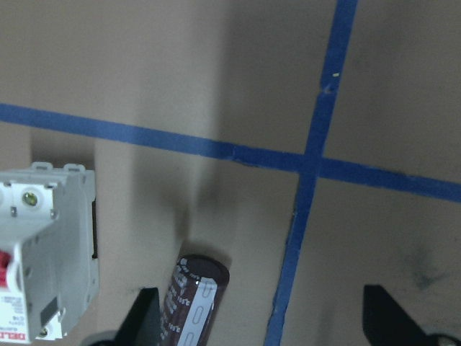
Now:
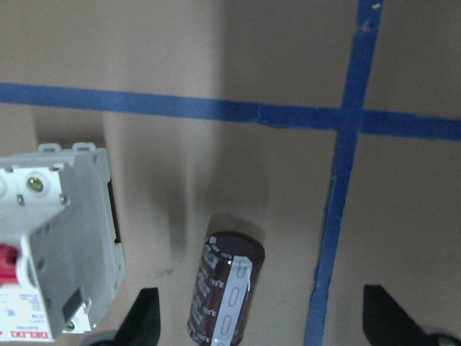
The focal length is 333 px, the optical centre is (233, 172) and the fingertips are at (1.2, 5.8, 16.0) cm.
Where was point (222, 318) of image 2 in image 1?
[186, 334]
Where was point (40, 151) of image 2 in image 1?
[33, 168]
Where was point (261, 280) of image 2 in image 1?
[225, 302]
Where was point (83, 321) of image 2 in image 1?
[56, 328]
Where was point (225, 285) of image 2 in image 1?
[191, 304]
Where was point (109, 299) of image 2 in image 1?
[81, 310]
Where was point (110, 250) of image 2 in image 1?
[87, 264]
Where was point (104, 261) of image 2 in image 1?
[80, 274]
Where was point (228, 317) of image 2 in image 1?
[191, 334]
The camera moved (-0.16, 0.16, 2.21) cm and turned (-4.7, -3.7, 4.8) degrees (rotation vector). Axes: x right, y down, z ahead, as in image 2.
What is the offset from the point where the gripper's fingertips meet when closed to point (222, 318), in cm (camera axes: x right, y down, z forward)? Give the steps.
Same point in image 1: (186, 334)
Lens distortion: small
With the camera's turn undone = (186, 334) rotated by (4.7, 3.7, -4.8) degrees = (221, 303)
Shift in y = 303 - 318 = -15 px
Pixels from centre = 303 - 172 = 131 px
Depth = (focal length · move down - pixels from centre · move ahead) / shift = (333 · 0.16 - 131 · 2.21) / (-15) = (53.28 - 289.51) / (-15) = -236.23 / (-15) = 15.7 cm
Right of the camera = (x - centre x) · depth / focal length = (222 - 233) · 15.7 / 333 = -0.5 cm
Down from the camera = (y - centre y) · depth / focal length = (318 - 172) · 15.7 / 333 = 6.9 cm
From the fingertips = (right, down, depth) - fingertips = (-0.5, 6.9, 15.7) - (1.2, 5.8, 16.0) = (-1.7, 1.1, -0.3) cm
Is that point where the fingertips would close? maybe
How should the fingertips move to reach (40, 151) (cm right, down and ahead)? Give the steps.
Same point in image 1: (33, 168)
Lens distortion: small
With the camera's turn undone = (33, 168) rotated by (4.7, 3.7, -4.8) degrees = (60, 157)
Shift in x = 60 - 40 = 20 px
Pixels from centre = 60 - 233 = -173 px
Depth = (focal length · move right - pixels from centre · move ahead) / shift = (333 · (-0.16) - (-173) · 2.21) / 20 = (-53.28 - (-382.33)) / 20 = 329.05 / 20 = 16.5 cm
Right of the camera = (x - centre x) · depth / focal length = (40 - 233) · 16.5 / 333 = -9.6 cm
Down from the camera = (y - centre y) · depth / focal length = (151 - 172) · 16.5 / 333 = -1.0 cm
From the fingertips = (right, down, depth) - fingertips = (-9.6, -1.0, 16.5) - (1.2, 5.8, 16.0) = (-10.8, -6.8, 0.5) cm
Is that point where the fingertips would close? no
